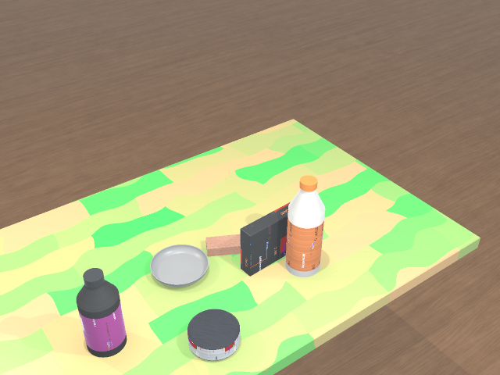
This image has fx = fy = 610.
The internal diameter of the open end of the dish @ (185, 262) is 4 inches.
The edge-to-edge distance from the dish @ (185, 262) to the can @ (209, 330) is 3 inches.
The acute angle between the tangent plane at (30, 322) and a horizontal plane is 0 deg.
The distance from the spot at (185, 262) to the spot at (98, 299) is 10 inches.
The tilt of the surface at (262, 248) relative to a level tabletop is 90 deg.
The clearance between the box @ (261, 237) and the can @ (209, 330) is 5 inches.
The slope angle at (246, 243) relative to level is 90 deg.
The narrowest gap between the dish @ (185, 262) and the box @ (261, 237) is 2 inches.
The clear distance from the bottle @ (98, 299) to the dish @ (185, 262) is 4 inches.
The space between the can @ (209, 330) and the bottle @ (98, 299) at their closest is 4 inches.
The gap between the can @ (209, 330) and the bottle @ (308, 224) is 6 inches.
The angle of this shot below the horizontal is 36 deg.
